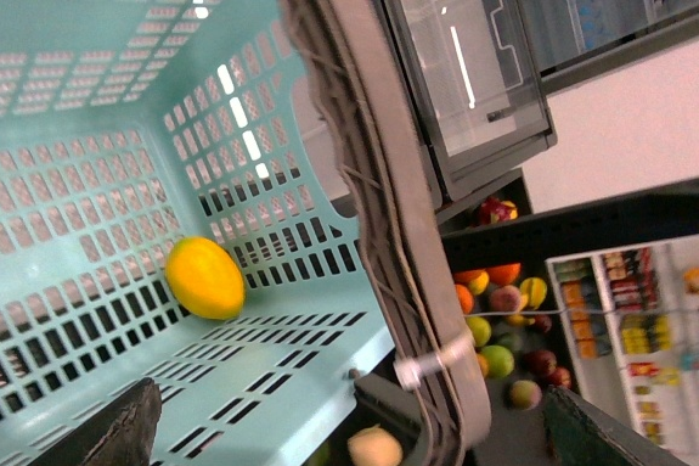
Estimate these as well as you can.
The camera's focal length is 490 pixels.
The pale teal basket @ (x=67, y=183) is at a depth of 37 cm.
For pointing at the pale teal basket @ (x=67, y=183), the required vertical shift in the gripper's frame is down.
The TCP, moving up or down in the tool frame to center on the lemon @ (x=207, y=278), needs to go 11 cm down.
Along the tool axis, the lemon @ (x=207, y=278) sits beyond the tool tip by 27 cm.
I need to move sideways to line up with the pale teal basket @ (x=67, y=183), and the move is 19 cm left.
